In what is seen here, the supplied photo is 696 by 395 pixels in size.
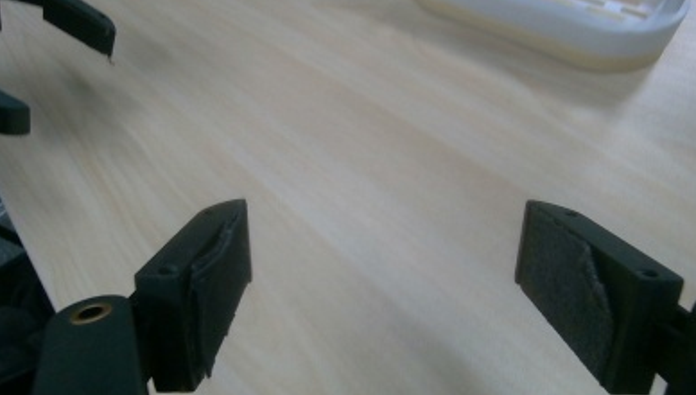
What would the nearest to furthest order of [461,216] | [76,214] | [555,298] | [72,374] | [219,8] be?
[72,374]
[555,298]
[461,216]
[76,214]
[219,8]

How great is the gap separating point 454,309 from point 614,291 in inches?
3.58

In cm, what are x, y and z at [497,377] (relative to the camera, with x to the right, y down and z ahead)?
(5.4, 6.5, 14.0)

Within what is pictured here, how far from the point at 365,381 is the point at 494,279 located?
66 millimetres

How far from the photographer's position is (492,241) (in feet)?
0.56

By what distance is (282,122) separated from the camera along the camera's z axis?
0.750ft

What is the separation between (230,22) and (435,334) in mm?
268

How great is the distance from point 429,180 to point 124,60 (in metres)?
0.25

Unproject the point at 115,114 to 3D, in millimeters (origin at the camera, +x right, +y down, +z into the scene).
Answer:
(-153, -55, 255)

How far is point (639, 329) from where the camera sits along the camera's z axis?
0.07 m

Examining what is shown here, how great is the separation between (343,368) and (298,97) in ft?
0.52

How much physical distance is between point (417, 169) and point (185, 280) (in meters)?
0.15

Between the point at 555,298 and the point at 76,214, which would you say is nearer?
the point at 555,298

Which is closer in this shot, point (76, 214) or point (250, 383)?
point (250, 383)

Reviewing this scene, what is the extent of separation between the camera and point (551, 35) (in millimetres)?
220

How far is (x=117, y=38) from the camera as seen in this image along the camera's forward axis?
12.04 inches

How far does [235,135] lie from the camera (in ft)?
0.75

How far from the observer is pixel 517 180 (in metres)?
0.18

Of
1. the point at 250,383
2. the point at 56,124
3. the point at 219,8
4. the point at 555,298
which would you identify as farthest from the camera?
the point at 219,8

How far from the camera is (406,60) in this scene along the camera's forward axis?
24.5cm

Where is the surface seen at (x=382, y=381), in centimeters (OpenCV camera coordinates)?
(1.3, 6.8, 14.5)

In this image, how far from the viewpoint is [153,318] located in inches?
2.61
